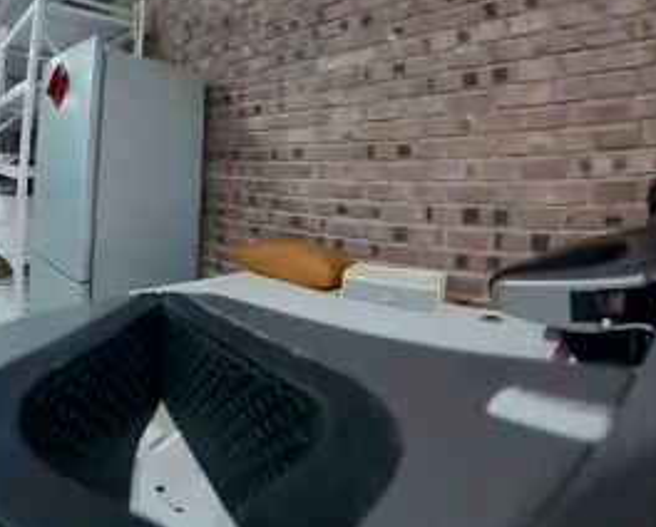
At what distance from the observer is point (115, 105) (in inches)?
39.78

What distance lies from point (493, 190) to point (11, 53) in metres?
2.79

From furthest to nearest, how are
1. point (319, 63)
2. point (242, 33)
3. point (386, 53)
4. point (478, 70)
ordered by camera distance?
point (242, 33) → point (319, 63) → point (386, 53) → point (478, 70)

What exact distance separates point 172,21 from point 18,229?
4.243 ft

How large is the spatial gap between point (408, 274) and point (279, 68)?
81.9 cm

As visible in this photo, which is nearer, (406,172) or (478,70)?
(478,70)

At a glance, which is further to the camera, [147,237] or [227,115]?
[227,115]

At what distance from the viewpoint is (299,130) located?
1.26 metres

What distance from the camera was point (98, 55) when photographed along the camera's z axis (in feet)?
2.96

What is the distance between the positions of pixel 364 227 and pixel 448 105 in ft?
1.40

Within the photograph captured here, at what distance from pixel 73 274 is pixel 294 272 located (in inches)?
28.01

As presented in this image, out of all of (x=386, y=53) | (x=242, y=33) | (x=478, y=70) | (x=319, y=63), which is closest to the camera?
(x=478, y=70)

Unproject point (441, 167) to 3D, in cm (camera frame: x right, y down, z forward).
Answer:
(31.8, -24.3, 107.8)

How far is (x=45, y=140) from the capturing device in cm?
109.8

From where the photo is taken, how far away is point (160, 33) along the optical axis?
1.55m

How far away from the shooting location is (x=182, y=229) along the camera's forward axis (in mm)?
1410

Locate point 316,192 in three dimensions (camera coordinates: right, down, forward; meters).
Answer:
(-0.031, -0.228, 1.277)

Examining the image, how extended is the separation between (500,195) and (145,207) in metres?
1.09

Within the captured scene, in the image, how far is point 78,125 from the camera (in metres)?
0.96

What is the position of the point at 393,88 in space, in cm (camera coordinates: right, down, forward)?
(22.2, -49.2, 108.5)

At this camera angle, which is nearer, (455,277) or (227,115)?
(455,277)

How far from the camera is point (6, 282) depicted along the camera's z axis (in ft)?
6.41

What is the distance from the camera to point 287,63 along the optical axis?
1234 millimetres
